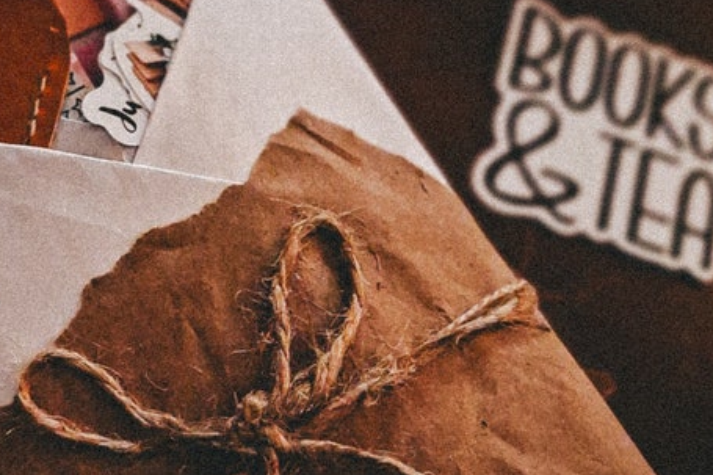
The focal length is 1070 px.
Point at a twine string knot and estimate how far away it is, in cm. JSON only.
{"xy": [292, 394], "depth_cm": 19.0}
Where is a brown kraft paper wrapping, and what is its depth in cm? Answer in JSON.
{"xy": [231, 351], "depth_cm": 19.8}
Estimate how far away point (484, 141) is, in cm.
27.6
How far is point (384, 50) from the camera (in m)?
0.284
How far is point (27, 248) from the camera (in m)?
0.202
